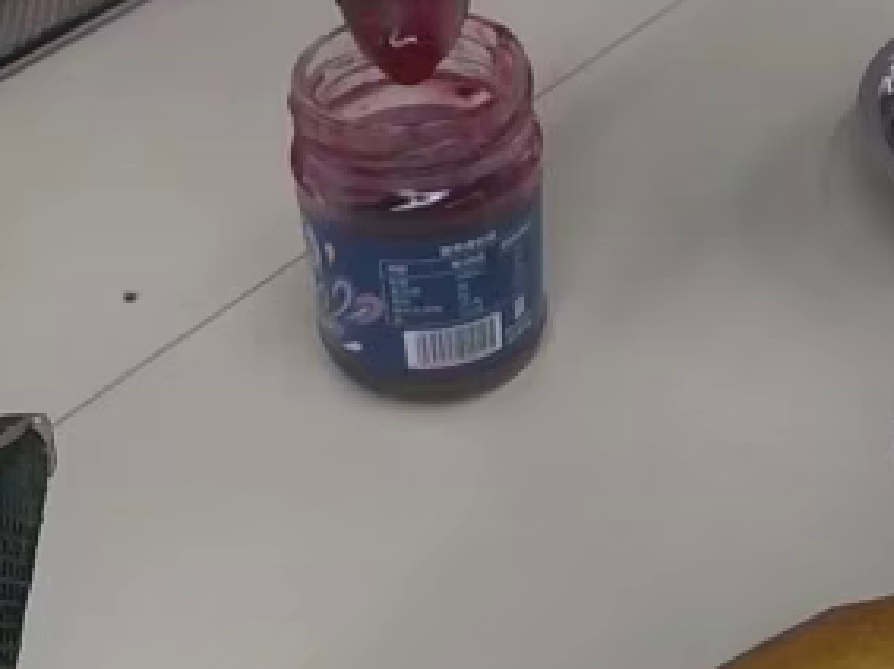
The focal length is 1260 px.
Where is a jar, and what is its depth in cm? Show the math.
Pixel: (418, 178)
Edge pixels: (303, 222), (539, 199)
Apparent span = √((539 − 303)² + (222 − 199)²) = 237 px
Actual span ≈ 5.4 cm
Depth = focal length × actual span ÷ apparent span = 1260 × 5.4 ÷ 237 = 28.7 cm
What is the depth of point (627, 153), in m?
0.384
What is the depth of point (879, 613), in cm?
23.7
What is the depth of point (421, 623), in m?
0.269
